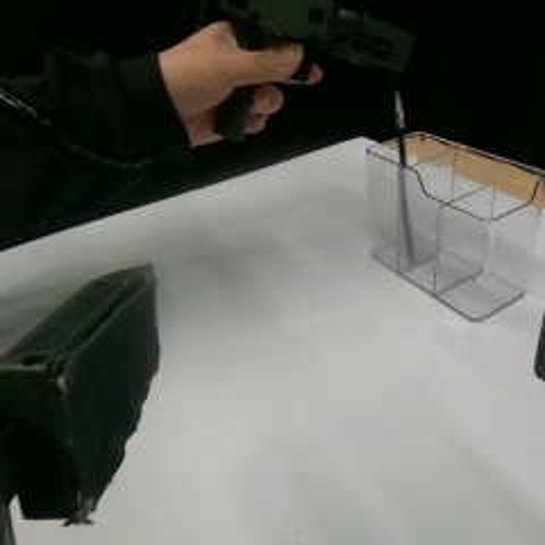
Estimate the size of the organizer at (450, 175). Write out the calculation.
Real span: about 13.1 cm
Opposite edges: (370, 202), (533, 252)
Span in the image = sqrt((533 - 370)^2 + (252 - 202)^2) = 170 px
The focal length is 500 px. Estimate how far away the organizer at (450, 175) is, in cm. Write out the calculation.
Depth = focal length * real span / span in the image = 500 * 13.1 / 170 = 38.5 cm
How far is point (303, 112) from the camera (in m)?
1.36
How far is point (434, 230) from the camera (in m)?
0.36
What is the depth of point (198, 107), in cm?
36.0
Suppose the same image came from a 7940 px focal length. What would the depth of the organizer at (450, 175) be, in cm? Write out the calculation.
Depth = focal length * real span / span in the image = 7940 * 13.1 / 170 = 611.8 cm
